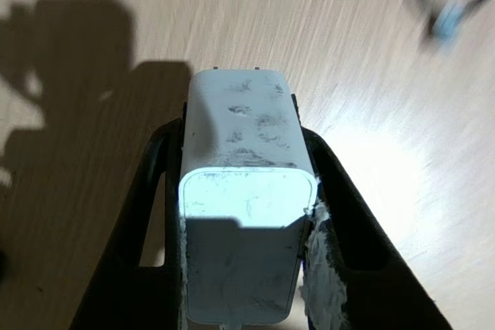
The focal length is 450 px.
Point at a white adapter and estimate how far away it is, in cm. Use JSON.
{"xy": [247, 188], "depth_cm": 9.5}
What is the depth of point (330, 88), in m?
0.219
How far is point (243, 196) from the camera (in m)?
0.096
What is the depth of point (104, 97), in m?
0.229
